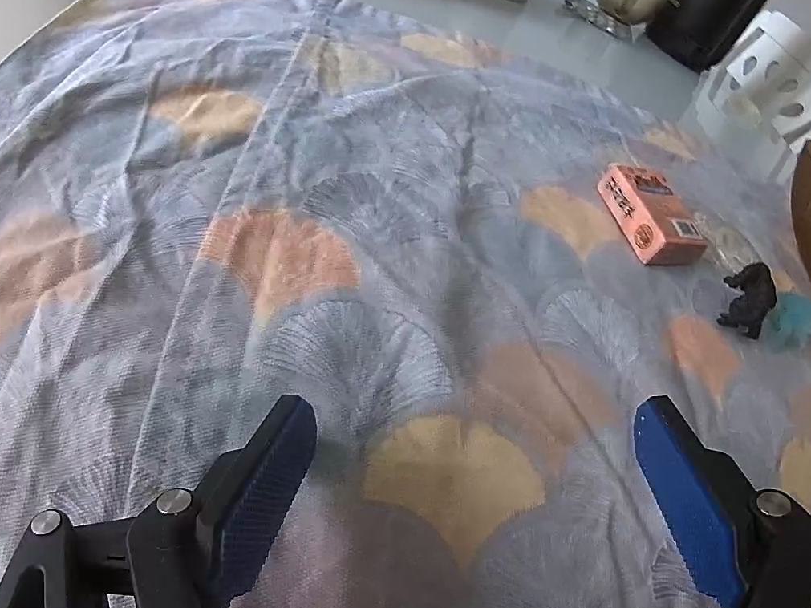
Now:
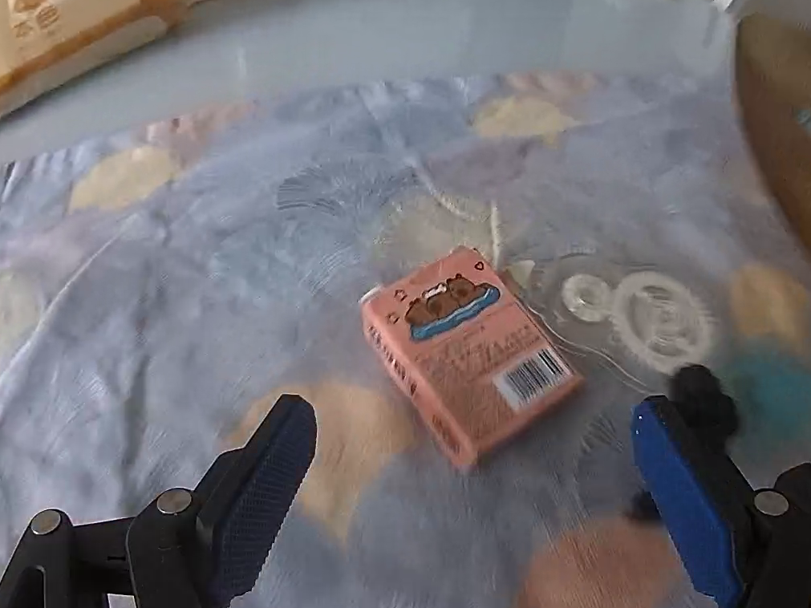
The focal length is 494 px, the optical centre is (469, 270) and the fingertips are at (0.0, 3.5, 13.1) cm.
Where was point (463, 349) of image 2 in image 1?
[659, 202]
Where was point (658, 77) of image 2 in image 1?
[745, 166]
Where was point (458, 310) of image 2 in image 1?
[655, 189]
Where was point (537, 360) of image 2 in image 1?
[689, 224]
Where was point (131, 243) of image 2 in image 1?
[465, 82]
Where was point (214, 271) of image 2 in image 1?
[515, 122]
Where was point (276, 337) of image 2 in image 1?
[550, 167]
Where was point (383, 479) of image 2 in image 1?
[604, 246]
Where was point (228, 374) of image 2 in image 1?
[525, 168]
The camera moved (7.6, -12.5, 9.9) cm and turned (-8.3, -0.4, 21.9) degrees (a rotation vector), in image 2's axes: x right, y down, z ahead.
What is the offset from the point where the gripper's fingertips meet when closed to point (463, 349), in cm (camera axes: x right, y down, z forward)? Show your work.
Match in image 1: (659, 202)
Lens distortion: small
Corrected for the turn = (659, 202) rotated by (8.3, 0.4, -21.9) degrees = (616, 58)
Parallax in y = 58 - 349 = -291 px
Pixels from centre = 58 - 270 = -212 px
Depth = (focal length × move down - pixels from centre × move ahead) / parallax = (494 × (-12.5) - (-212) × 9.9) / (-291) = (-6175 - (-2098.8)) / (-291) = -4076.2 / (-291) = 14.0 cm
Right of the camera = (x - centre x) × depth / focal length = (463 - 469) × 14.0 / 494 = -0.2 cm
Down from the camera = (y - centre y) × depth / focal length = (349 - 270) × 14.0 / 494 = 2.2 cm
Offset = (right, down, depth) - fingertips = (-0.2, 2.2, 14.0) - (0.0, 3.5, 13.1) = (-0.2, -1.3, 0.9) cm
Is that point where the fingertips would close? maybe
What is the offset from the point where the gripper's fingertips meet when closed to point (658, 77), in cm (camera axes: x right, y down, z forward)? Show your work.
Match in image 1: (745, 166)
Lens distortion: too large to triangulate
Estimated depth ≈ 29.5 cm
Right of the camera ≈ 12.7 cm
Down from the camera ≈ -12.9 cm
Offset = (right, down, depth) - fingertips = (12.7, -12.9, 29.5) - (0.0, 3.5, 13.1) = (12.7, -16.4, 16.4) cm
Is that point where the fingertips would close? no
